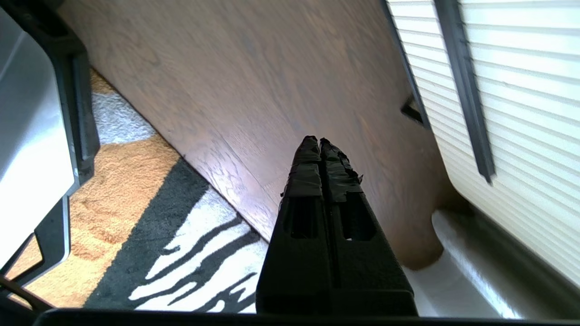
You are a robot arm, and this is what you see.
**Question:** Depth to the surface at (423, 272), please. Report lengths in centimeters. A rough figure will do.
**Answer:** 87 cm

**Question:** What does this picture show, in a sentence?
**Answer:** It shows a view past a dark gripper of a brown wood-look surface, with a rug in orange, black and zebra-style patterns on the left and a pale ribbed object on the right.

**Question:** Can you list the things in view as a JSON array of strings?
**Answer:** ["black gripper", "brown wood-look floor", "animal-print rug", "pale ribbed object with a dark strip", "grey panel with a black frame", "shiny pale curved object"]

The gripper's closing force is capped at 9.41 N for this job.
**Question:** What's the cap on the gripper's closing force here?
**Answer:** 9.41 N

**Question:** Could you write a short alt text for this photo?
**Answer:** A black gripper points over a brown wood-look floor beside an animal-print rug and a ribbed white object.

